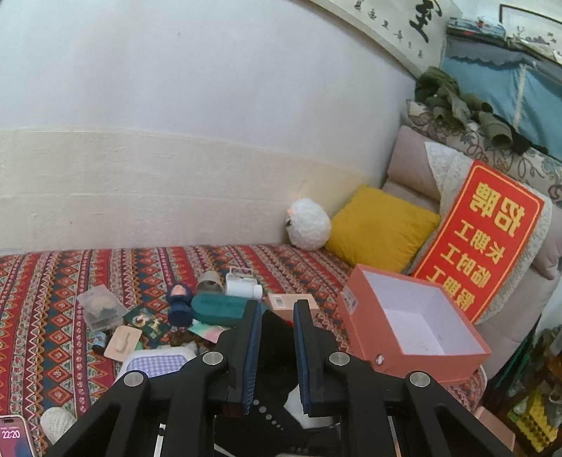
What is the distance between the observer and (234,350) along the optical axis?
7.6 cm

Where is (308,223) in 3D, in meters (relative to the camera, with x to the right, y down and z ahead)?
(0.087, -0.034, 0.861)

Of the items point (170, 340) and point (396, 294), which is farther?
point (396, 294)

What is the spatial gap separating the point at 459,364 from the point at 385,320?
0.23 meters

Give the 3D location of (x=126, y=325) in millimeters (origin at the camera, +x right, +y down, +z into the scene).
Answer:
(-282, 166, 389)

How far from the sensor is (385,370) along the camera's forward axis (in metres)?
0.40

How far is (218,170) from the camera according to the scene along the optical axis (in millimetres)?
718

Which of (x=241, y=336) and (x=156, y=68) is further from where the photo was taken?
(x=156, y=68)

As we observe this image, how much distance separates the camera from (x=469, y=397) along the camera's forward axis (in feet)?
1.48

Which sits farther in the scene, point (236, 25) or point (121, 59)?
point (236, 25)

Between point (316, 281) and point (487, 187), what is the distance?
0.65m

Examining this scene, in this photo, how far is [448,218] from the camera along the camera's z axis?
0.76 meters

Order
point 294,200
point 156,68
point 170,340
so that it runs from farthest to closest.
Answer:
point 294,200 > point 156,68 > point 170,340

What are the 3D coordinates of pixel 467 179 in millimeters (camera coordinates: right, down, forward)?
(630, -185, 705)

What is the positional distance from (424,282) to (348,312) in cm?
27.7

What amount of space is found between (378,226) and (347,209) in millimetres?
154

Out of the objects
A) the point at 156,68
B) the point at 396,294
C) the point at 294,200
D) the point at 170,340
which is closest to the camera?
the point at 170,340

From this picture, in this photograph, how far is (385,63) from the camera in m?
0.83

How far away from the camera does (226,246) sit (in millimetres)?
770

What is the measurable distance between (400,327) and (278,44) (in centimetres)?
88.2

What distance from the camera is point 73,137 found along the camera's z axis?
452 millimetres

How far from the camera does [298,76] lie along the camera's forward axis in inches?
27.35

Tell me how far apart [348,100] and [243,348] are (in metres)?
0.95
